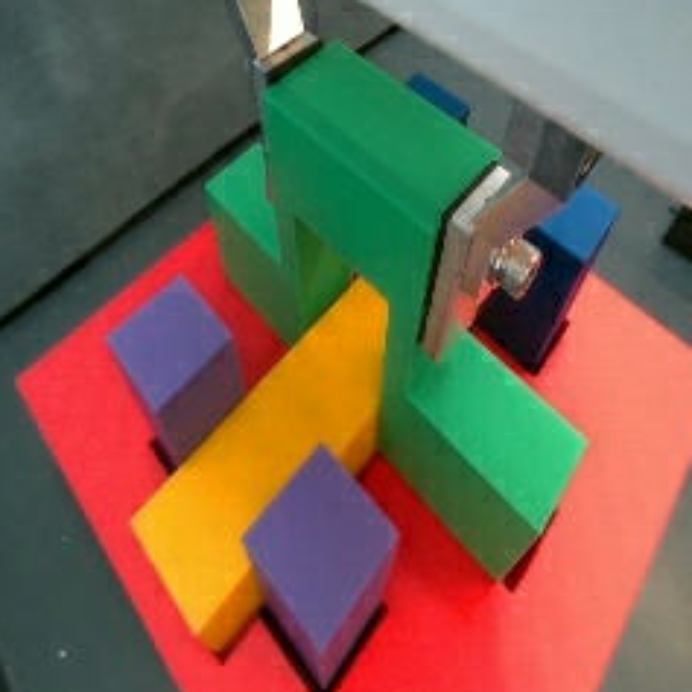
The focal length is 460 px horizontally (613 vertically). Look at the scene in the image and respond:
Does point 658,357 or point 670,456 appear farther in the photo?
point 658,357

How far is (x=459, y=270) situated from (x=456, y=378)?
2.00 inches

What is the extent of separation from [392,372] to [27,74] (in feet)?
0.924

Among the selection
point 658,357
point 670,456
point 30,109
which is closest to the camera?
point 670,456

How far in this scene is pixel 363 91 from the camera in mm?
131

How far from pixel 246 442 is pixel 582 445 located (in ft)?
0.362

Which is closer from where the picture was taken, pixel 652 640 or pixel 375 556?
pixel 375 556

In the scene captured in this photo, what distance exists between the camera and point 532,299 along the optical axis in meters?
0.189

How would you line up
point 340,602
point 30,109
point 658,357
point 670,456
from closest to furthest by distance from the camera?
point 340,602 < point 670,456 < point 658,357 < point 30,109

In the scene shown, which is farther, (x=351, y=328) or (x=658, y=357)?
(x=658, y=357)

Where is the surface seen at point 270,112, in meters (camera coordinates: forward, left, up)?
(0.133, 0.022, 0.051)

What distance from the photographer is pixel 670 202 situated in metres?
0.341

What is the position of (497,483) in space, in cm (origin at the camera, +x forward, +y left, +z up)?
(13.9, -4.6, -3.1)

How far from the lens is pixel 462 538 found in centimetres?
17.0

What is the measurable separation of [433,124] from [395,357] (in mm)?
53

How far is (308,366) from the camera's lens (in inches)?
6.87

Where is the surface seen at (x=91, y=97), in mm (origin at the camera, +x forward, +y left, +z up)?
(297, 170, 125)

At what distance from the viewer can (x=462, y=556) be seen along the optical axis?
0.173 metres

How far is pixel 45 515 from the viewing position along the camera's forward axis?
228 millimetres

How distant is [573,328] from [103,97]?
30.8cm

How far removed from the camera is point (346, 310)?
0.612ft

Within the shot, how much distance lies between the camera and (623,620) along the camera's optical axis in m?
0.165

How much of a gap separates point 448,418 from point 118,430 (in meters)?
0.136
